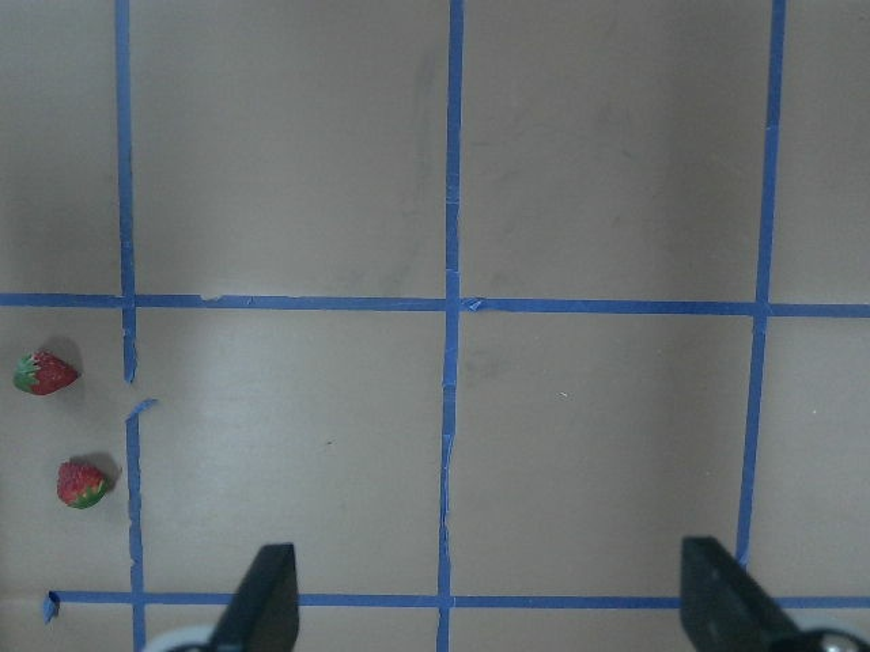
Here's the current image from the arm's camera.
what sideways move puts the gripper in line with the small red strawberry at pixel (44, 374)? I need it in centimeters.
Left: 30 centimeters
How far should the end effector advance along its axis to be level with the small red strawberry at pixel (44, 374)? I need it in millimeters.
Approximately 292 millimeters
